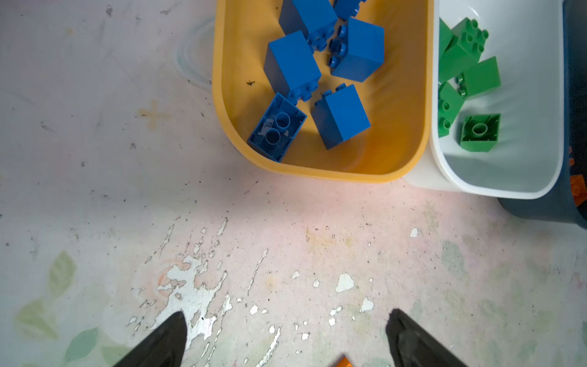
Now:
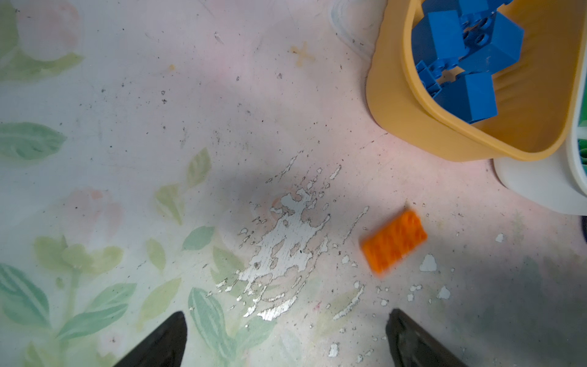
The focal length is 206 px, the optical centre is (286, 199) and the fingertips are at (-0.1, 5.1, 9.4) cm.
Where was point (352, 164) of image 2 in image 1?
[240, 212]
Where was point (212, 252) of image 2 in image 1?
[101, 353]
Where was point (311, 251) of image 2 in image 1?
[214, 314]
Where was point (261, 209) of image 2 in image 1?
[146, 291]
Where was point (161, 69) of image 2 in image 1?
out of view
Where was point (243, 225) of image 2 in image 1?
[130, 314]
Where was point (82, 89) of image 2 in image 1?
out of view
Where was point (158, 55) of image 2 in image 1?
out of view
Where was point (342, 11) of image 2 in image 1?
[190, 54]
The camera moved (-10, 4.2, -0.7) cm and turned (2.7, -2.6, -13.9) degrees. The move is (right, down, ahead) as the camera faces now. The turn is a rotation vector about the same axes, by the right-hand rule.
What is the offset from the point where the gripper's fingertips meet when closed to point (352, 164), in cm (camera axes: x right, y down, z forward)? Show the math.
Same point in image 1: (240, 212)
Lens distortion: small
Without the rotation = (240, 212) rotated by (-2.7, 2.6, 13.9) degrees = (247, 211)
Parallax in x = 247 - 352 = -105 px
Pixels from centre = 247 - 286 = -39 px
Depth = (focal length * move right - pixels from centre * move ahead) / parallax = (206 * (-10) - (-39) * (-0.7)) / (-105) = (-2060 - 27.3) / (-105) = -2087.3 / (-105) = 19.9 cm
Right of the camera ~ 6.5 cm
Down from the camera ~ -3.1 cm
Offset = (right, down, depth) - fingertips = (6.5, -3.1, 19.9) - (-0.1, 5.1, 9.4) = (6.6, -8.2, 10.5) cm
Between the fingers? no
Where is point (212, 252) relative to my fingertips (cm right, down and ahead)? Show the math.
Same point in image 1: (101, 353)
Lens distortion: small
Without the rotation = (101, 353) rotated by (-2.7, 2.6, 13.9) degrees = (80, 313)
Parallax in x = 80 - 212 = -132 px
Pixels from centre = 80 - 286 = -206 px
Depth = (focal length * move right - pixels from centre * move ahead) / parallax = (206 * (-10) - (-206) * (-0.7)) / (-132) = (-2060 - 144.2) / (-132) = -2204.2 / (-132) = 16.7 cm
Right of the camera ~ -5.9 cm
Down from the camera ~ 4.0 cm
Offset = (right, down, depth) - fingertips = (-5.9, 4.0, 16.7) - (-0.1, 5.1, 9.4) = (-5.8, -1.1, 7.3) cm
Between the fingers? no
